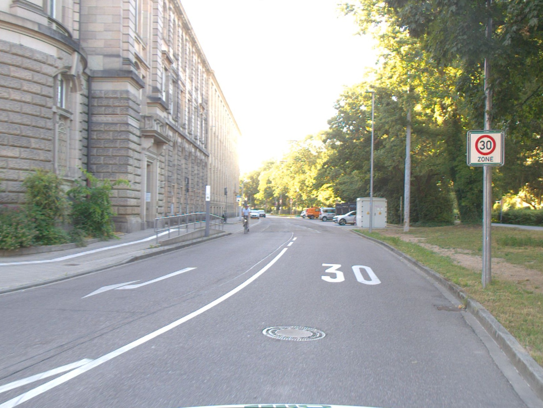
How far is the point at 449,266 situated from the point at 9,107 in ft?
45.4

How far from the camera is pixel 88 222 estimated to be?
2309 cm

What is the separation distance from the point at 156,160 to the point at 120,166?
513 cm

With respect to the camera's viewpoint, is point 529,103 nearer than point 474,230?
Yes

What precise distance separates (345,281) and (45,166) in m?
11.6

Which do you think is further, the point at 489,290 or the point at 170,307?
the point at 489,290

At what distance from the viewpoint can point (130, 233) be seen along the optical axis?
23.9 metres

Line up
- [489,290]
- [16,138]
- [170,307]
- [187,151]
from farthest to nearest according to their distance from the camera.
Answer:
1. [187,151]
2. [16,138]
3. [489,290]
4. [170,307]

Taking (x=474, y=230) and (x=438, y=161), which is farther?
(x=438, y=161)

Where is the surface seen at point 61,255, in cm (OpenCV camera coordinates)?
(-606, 142, 1567)

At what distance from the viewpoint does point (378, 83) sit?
3653cm

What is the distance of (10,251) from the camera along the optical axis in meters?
14.9

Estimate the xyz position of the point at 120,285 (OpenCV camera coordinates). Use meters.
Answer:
(-2.91, 1.50, 10.55)

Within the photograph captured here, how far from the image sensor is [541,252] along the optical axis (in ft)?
58.2

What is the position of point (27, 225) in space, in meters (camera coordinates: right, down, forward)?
(-7.02, 0.59, 15.59)

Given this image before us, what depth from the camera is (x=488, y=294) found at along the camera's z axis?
32.1 feet

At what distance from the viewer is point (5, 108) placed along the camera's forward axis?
16848mm

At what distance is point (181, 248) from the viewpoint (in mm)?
20664

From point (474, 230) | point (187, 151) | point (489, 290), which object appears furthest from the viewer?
point (187, 151)

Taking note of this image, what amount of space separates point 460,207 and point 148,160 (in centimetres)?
2107

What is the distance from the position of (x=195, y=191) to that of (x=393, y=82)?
931 inches

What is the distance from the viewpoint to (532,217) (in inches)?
2078

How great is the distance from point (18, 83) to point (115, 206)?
7.66 m
